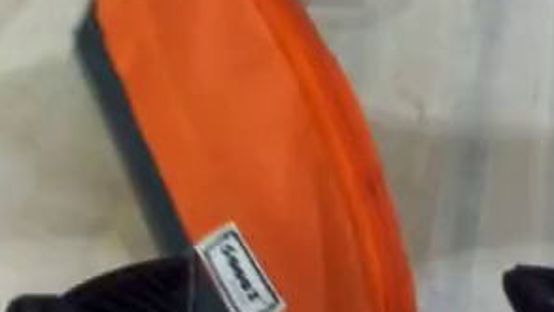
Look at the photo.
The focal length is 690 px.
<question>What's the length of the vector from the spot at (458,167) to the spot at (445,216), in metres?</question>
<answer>about 0.032 m</answer>
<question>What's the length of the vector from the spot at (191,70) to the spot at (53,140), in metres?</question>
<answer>about 0.091 m</answer>
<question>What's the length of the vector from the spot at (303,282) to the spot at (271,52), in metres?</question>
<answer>about 0.077 m</answer>
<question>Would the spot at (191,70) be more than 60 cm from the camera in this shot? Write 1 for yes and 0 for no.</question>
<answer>0</answer>
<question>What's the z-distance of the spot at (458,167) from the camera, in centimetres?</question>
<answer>about 36.8 cm</answer>
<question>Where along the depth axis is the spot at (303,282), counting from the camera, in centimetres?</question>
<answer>about 22.7 cm</answer>
